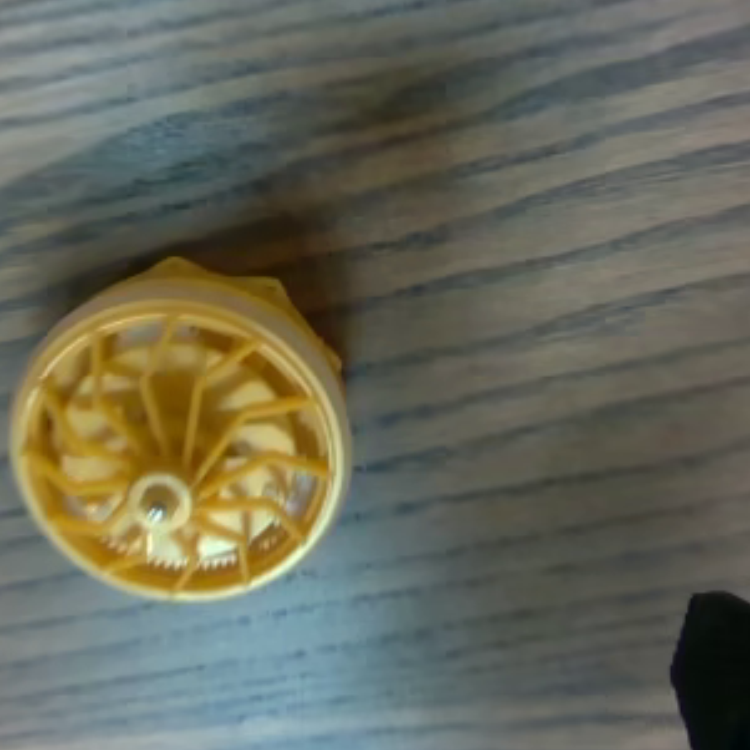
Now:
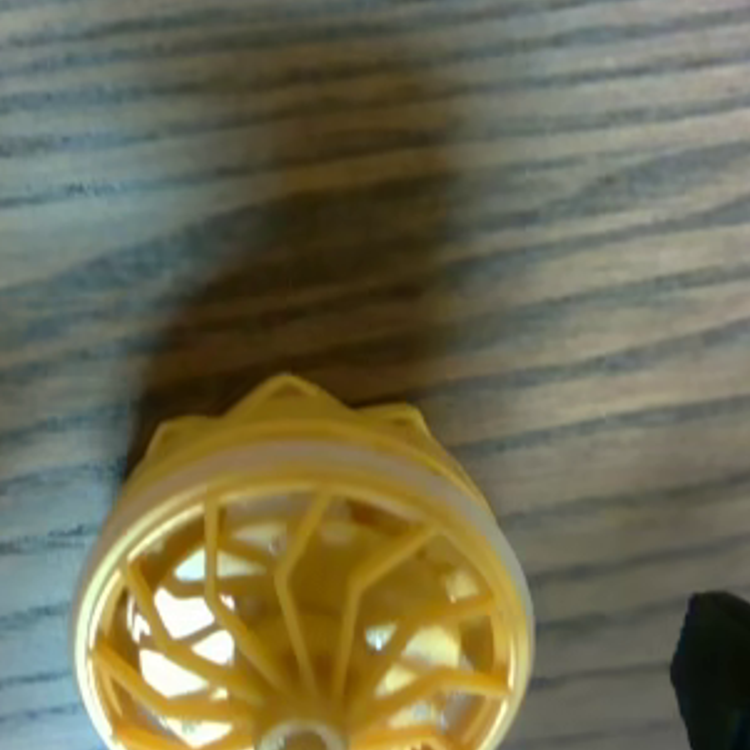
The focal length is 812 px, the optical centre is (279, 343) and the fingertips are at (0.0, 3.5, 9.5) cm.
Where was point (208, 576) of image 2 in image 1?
[95, 390]
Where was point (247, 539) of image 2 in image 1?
[125, 361]
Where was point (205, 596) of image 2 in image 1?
[96, 404]
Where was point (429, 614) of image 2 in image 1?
[255, 407]
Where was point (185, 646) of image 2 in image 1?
[90, 446]
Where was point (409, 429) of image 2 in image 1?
[271, 293]
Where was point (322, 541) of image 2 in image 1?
[174, 359]
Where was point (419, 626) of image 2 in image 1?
[251, 420]
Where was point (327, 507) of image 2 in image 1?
[176, 331]
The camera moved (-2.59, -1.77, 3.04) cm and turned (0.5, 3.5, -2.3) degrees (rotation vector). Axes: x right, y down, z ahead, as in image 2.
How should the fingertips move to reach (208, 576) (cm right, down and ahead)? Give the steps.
Match in image 1: (95, 390)
Lens distortion: small
With the camera's turn undone = (95, 390) rotated by (-0.5, -3.5, 2.3) degrees = (40, 389)
Disparity in y = 389 − 576 = -187 px
Pixels from centre = 389 − 343 = 46 px
Depth = (focal length × move down − pixels from centre × move ahead) / disparity = (812 × (-1.77) − 46 × 3.04) / (-187) = (-1437.24 − 139.84) / (-187) = -1577.08 / (-187) = 8.4 cm
Right of the camera = (x − centre x) × depth / focal length = (208 − 279) × 8.4 / 812 = -0.7 cm
Down from the camera = (y − centre y) × depth / focal length = (576 − 343) × 8.4 / 812 = 2.4 cm
Offset = (right, down, depth) − fingertips = (-0.7, 2.4, 8.4) − (0.0, 3.5, 9.5) = (-0.7, -1.1, -1.1) cm
Between the fingers? maybe
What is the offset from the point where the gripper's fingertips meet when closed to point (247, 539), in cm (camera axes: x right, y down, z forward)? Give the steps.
Match in image 1: (125, 361)
Lens distortion: small
With the camera's turn undone = (125, 361) rotated by (-0.5, -3.5, 2.3) degrees = (72, 361)
Disparity in y = 361 − 539 = -178 px
Pixels from centre = 361 − 343 = 18 px
Depth = (focal length × move down − pixels from centre × move ahead) / disparity = (812 × (-1.77) − 18 × 3.04) / (-178) = (-1437.24 − 54.72) / (-178) = -1491.96 / (-178) = 8.4 cm
Right of the camera = (x − centre x) × depth / focal length = (247 − 279) × 8.4 / 812 = -0.3 cm
Down from the camera = (y − centre y) × depth / focal length = (539 − 343) × 8.4 / 812 = 2.0 cm
Offset = (right, down, depth) − fingertips = (-0.3, 2.0, 8.4) − (0.0, 3.5, 9.5) = (-0.3, -1.5, -1.1) cm
Between the fingers? maybe
